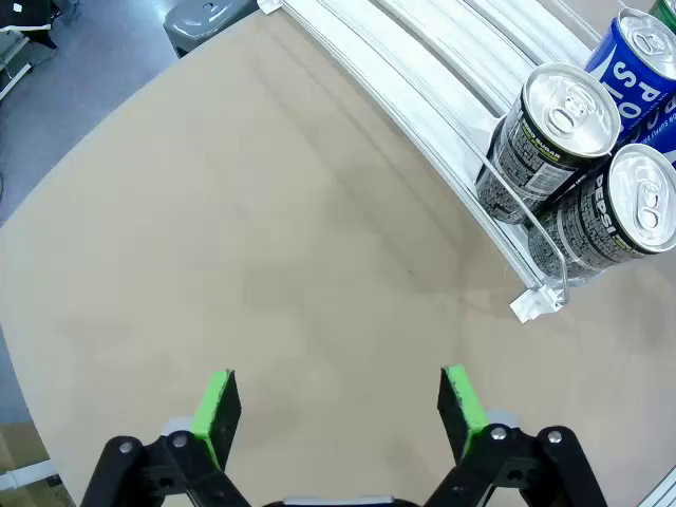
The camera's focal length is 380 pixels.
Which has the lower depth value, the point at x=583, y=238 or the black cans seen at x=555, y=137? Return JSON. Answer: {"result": "black cans seen at x=555, y=137"}
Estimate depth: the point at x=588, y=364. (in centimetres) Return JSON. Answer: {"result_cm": 23.5}
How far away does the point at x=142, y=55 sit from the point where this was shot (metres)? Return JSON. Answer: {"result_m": 1.456}
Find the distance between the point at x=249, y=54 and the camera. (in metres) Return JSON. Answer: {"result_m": 0.315}
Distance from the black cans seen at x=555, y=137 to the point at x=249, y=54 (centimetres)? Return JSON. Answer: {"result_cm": 28.4}
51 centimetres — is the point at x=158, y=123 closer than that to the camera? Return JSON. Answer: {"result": true}
